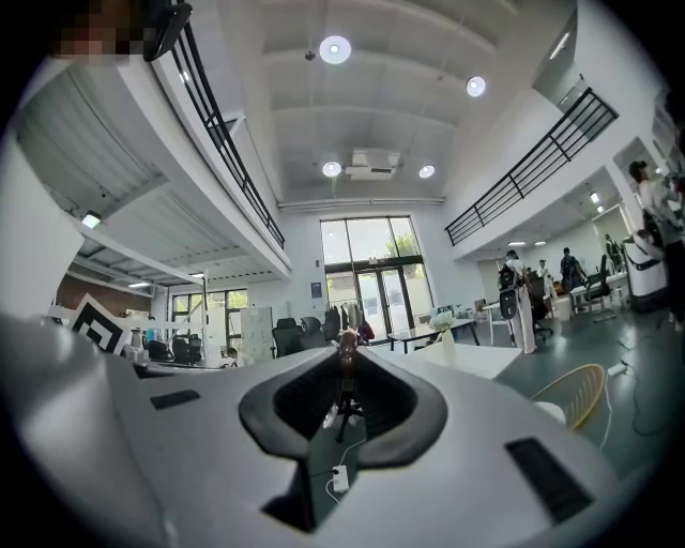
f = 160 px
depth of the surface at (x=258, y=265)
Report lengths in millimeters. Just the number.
4033
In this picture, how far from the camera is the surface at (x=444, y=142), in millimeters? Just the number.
4105
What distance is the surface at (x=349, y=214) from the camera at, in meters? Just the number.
5.537
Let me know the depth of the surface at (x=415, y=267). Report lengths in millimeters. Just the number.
5423
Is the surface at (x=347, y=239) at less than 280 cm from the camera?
Nope
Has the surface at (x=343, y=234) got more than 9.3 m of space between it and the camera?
Nope
